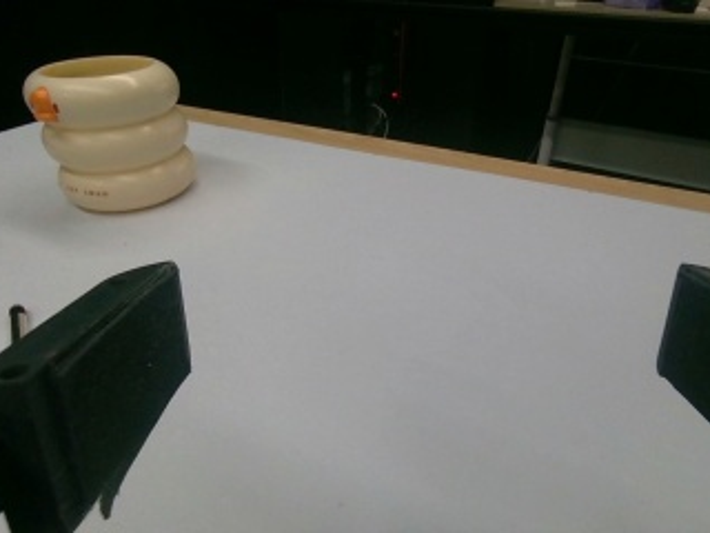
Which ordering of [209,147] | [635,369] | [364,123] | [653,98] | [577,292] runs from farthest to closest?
[364,123] > [653,98] > [209,147] > [577,292] > [635,369]

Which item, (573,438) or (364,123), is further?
(364,123)

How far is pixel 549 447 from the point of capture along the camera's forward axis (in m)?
0.20

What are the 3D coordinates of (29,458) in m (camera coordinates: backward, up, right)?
(-0.058, -0.022, -0.037)

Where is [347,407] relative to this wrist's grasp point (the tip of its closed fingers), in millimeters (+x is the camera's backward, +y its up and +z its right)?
(-106, -57, -19)

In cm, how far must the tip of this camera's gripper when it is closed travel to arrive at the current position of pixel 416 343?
14.3

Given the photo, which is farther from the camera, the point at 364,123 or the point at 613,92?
the point at 364,123

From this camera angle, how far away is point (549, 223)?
350 mm

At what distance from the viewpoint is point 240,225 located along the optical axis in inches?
14.18

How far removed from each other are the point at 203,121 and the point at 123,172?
0.974 feet

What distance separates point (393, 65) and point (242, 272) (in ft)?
5.97

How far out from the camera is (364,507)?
17.8 cm

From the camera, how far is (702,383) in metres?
0.08

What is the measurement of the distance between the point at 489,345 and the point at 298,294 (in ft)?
0.37

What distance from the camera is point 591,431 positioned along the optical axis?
20.0cm

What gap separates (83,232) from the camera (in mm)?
357

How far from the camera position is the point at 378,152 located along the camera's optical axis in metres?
0.53

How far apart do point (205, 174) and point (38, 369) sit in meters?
0.40

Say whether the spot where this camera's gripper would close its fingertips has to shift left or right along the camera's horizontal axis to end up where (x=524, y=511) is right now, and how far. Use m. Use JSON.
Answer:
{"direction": "right", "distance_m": 0.047}

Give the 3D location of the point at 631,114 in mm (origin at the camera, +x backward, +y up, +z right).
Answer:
(-1430, 469, 851)

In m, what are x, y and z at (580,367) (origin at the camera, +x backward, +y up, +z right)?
(-0.230, -0.050, 0.111)

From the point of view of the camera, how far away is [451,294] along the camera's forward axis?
0.28m

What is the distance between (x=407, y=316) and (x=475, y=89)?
4.830 feet

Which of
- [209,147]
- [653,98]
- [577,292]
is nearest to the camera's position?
[577,292]

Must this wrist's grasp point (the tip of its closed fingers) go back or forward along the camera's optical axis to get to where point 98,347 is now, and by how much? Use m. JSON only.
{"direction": "back", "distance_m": 0.046}

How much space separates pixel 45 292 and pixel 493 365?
0.26 meters
